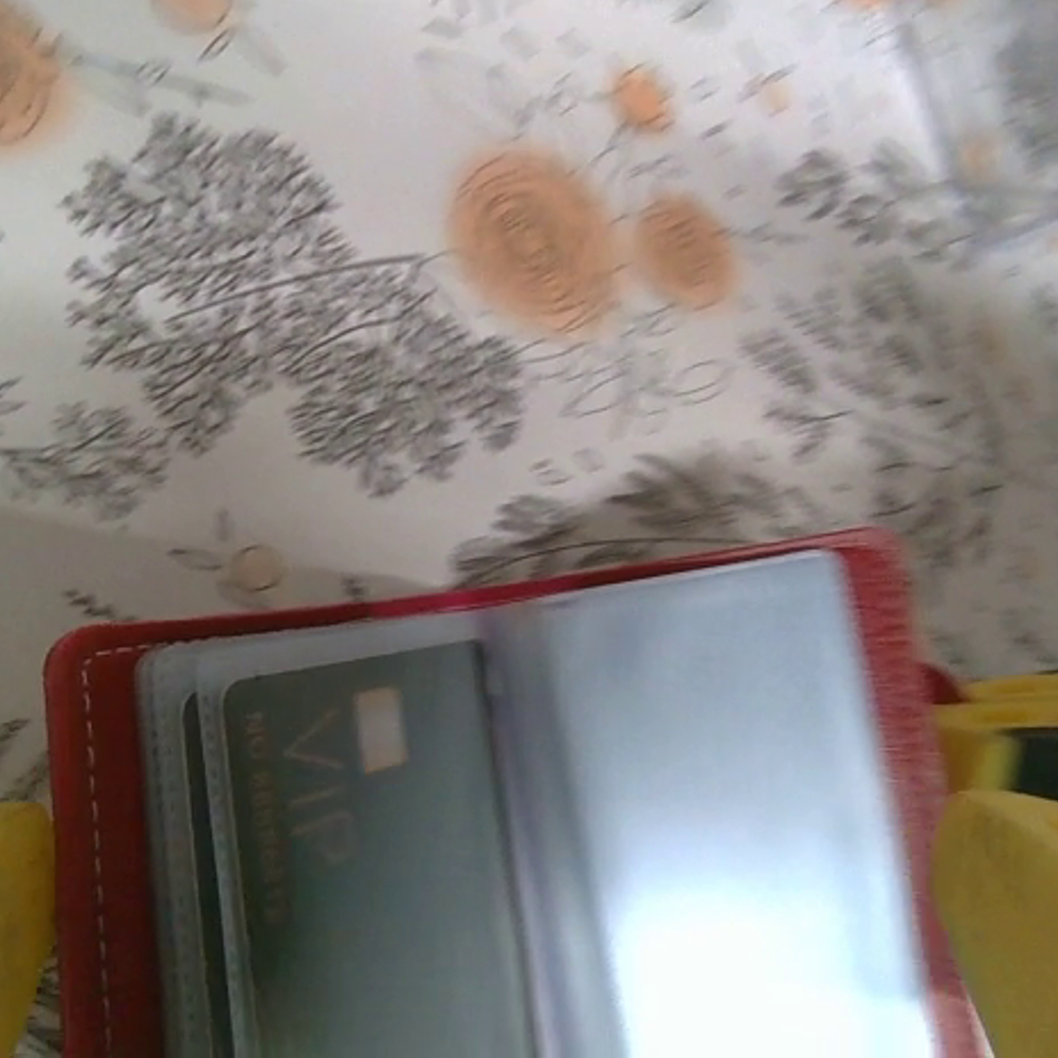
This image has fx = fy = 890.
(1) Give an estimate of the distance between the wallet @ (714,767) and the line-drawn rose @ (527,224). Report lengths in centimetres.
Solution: 12 cm
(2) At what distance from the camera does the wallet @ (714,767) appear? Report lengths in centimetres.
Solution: 13 cm
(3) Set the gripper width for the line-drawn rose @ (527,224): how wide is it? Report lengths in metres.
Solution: 0.04 m
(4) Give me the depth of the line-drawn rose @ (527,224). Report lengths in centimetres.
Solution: 19 cm
